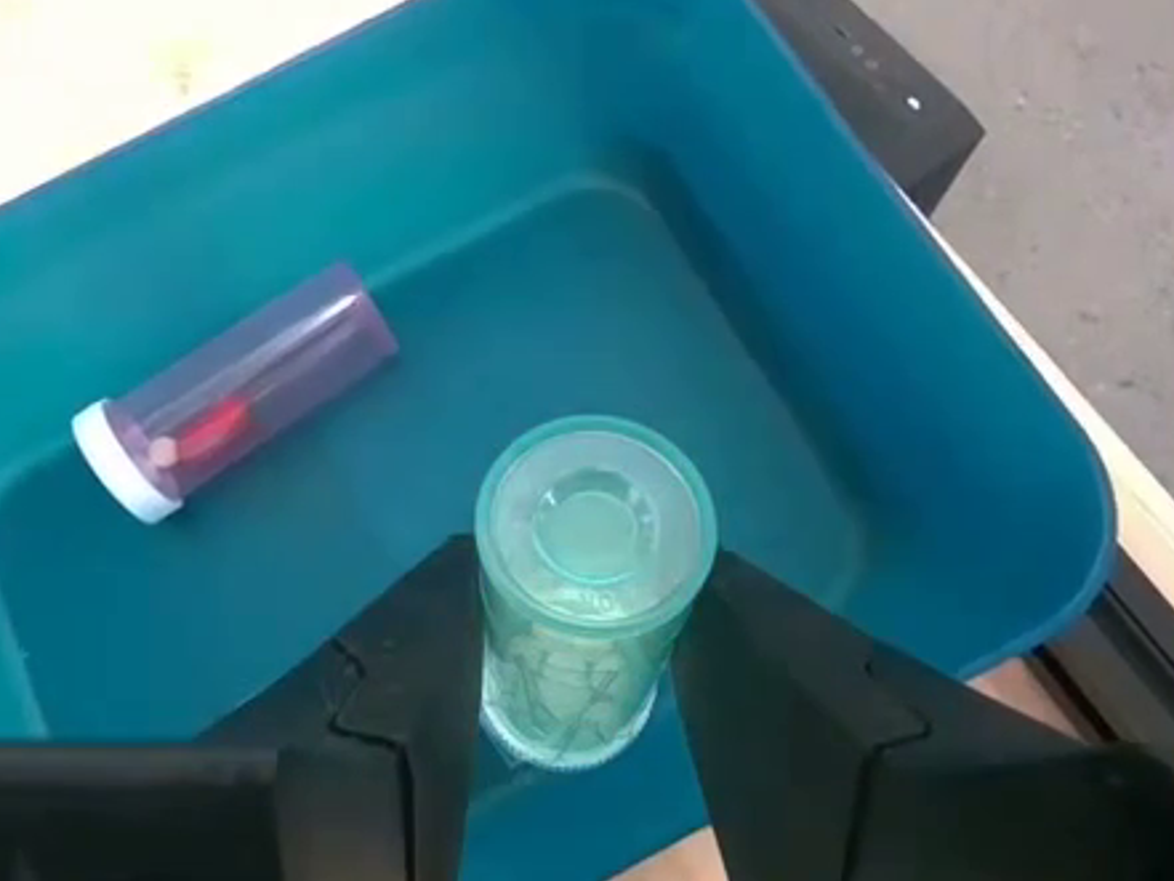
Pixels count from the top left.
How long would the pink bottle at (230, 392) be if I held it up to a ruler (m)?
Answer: 0.063 m
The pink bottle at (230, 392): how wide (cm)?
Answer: 2.3 cm
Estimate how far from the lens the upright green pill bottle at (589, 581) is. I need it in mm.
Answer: 78 mm
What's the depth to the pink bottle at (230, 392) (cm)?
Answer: 17.4 cm
